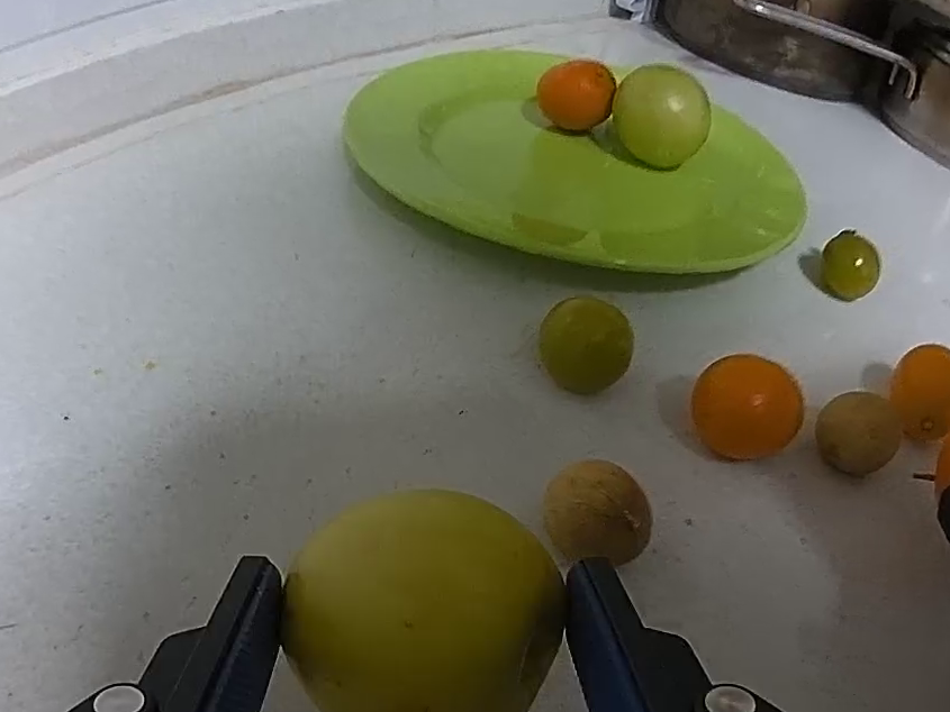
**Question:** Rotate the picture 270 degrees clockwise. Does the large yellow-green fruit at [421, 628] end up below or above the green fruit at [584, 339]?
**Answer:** Below.

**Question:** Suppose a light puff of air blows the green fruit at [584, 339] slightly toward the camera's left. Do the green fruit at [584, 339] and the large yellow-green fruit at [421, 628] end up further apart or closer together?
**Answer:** Closer together.

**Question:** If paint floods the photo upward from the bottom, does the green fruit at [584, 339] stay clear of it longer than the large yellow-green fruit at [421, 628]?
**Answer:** Yes.

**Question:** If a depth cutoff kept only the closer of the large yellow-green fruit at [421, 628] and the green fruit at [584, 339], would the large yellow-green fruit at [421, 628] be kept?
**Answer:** Yes.

